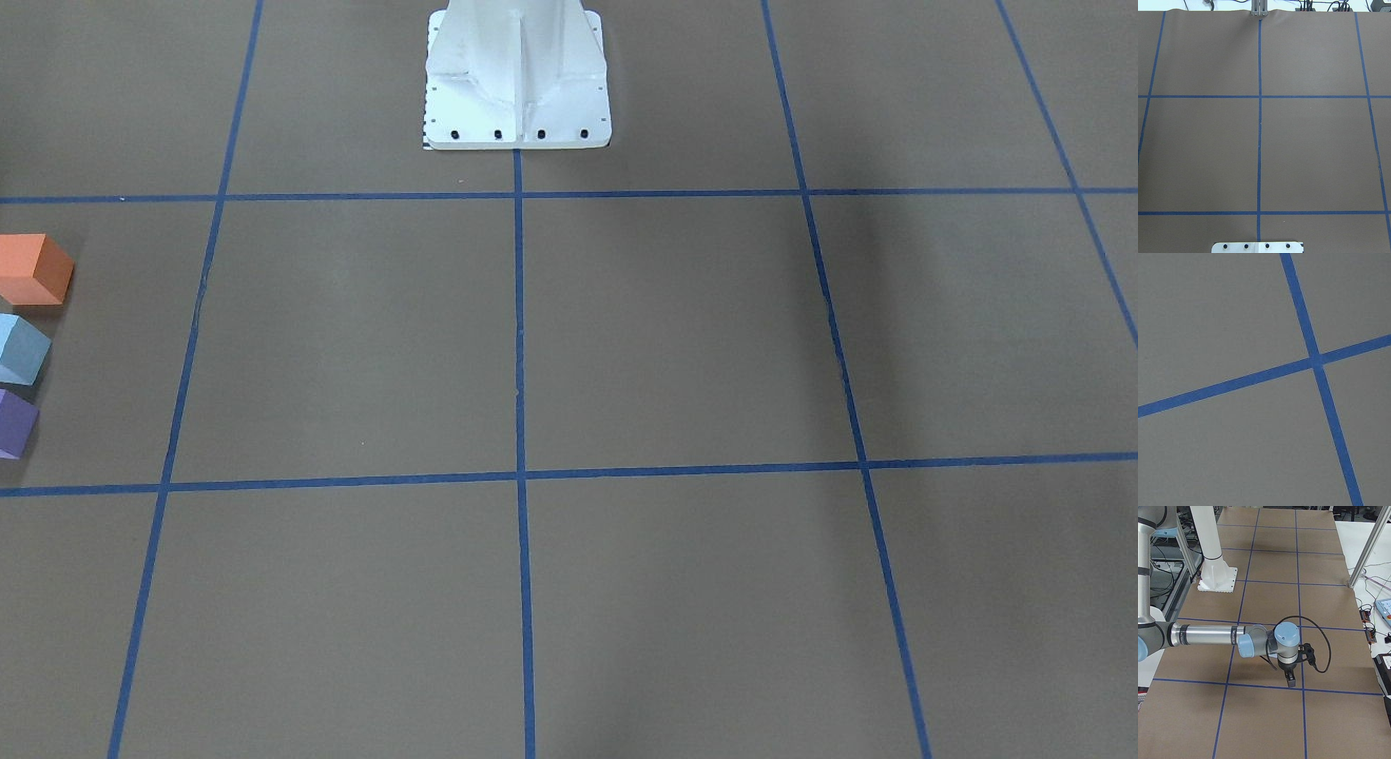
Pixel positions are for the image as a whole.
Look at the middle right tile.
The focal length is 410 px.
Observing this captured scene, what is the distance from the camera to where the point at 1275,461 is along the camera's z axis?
1.321ft

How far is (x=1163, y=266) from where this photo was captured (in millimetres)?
431

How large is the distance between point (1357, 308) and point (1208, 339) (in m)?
0.15

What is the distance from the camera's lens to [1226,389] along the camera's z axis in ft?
1.35

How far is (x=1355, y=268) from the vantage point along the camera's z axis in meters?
0.41

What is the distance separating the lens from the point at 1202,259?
427mm

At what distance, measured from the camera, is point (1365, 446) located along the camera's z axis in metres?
0.39

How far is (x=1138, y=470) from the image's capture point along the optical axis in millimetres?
417

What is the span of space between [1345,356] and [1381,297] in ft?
0.22

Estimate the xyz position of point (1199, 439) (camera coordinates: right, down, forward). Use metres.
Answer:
(-0.063, 0.059, 0.412)

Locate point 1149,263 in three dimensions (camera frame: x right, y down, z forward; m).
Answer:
(-0.113, -0.115, 0.433)

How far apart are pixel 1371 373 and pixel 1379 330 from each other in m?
0.04

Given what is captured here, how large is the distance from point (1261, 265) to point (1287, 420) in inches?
6.13

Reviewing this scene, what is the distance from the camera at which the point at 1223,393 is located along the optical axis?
41.3 cm
